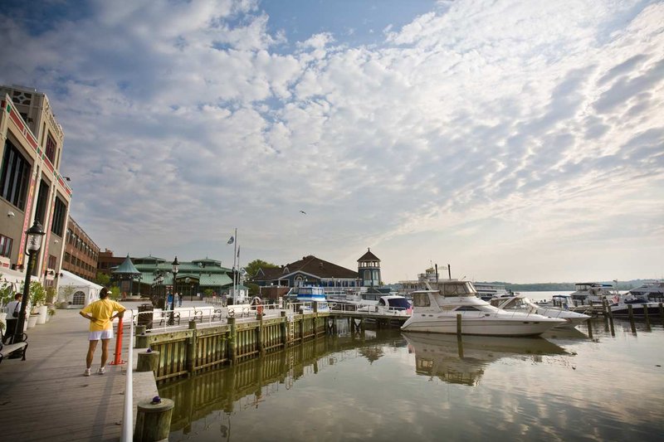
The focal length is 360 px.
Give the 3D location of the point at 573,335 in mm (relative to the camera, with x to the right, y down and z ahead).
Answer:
(21540, 10197, 32250)

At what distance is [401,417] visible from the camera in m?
11.5

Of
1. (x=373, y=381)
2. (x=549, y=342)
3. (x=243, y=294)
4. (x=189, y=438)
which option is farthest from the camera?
(x=243, y=294)

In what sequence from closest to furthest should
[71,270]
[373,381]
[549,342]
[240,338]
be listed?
1. [373,381]
2. [240,338]
3. [549,342]
4. [71,270]

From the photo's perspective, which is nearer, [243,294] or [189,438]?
[189,438]

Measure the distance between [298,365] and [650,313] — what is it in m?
46.9

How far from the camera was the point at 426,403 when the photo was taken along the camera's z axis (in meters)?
12.9

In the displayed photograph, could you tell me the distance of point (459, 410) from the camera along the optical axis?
12141 millimetres

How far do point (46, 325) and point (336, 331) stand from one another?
2552cm

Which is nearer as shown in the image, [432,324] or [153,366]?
[153,366]

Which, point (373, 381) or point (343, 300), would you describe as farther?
point (343, 300)

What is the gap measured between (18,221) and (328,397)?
70.9ft

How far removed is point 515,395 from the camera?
13719 mm

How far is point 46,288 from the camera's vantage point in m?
27.8

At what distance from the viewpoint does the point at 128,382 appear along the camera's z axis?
4.12m

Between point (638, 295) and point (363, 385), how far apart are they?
6395 cm

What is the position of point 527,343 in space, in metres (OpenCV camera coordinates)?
(14.51, 9.12, 26.89)

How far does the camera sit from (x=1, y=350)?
9305 millimetres

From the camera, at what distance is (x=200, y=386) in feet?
50.9

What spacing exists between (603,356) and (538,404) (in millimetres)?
13176

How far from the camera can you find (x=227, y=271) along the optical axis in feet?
242

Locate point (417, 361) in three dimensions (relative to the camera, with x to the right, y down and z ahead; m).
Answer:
(4.94, 8.11, 20.81)

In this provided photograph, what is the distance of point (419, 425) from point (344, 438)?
8.07ft
